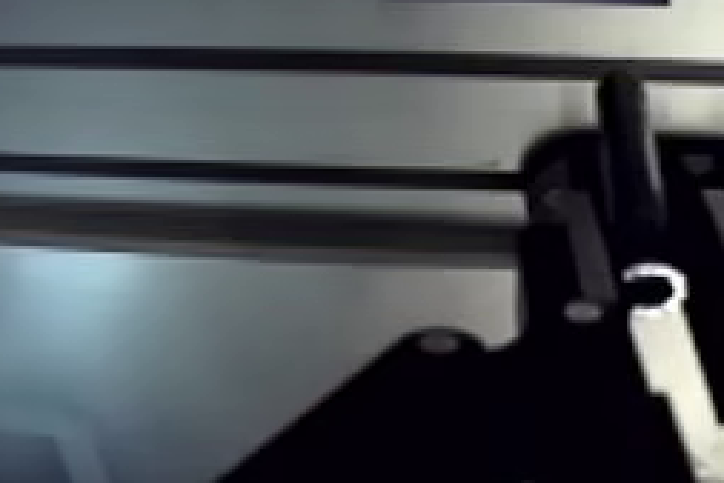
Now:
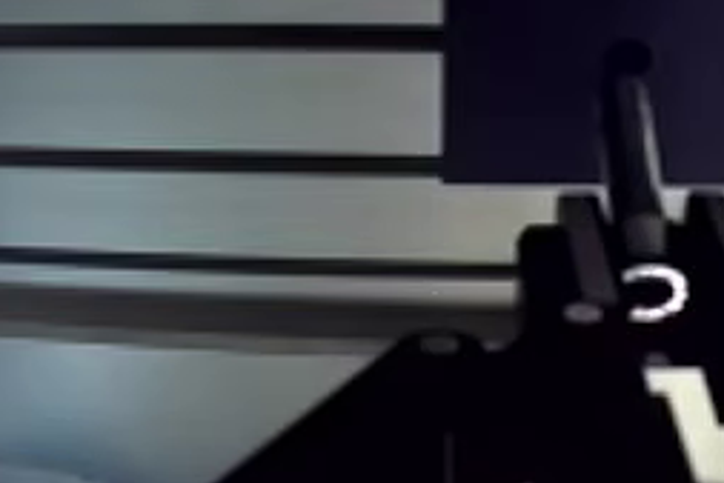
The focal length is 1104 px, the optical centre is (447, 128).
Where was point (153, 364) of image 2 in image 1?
[141, 276]
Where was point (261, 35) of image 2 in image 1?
out of view
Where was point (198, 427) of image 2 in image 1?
[182, 353]
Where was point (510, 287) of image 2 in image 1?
[475, 199]
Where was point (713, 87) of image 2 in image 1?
out of view
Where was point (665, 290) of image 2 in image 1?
moved
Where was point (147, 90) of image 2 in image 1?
out of view
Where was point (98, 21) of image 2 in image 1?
out of view
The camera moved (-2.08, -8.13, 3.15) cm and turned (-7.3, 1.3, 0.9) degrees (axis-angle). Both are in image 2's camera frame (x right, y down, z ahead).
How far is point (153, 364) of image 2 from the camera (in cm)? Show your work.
Match in image 1: (141, 276)
Lens distortion: too large to triangulate
Depth ~ 39.4 cm
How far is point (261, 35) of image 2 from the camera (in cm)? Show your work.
Match in image 1: out of view, so can't triangulate
Depth ~ 31.1 cm
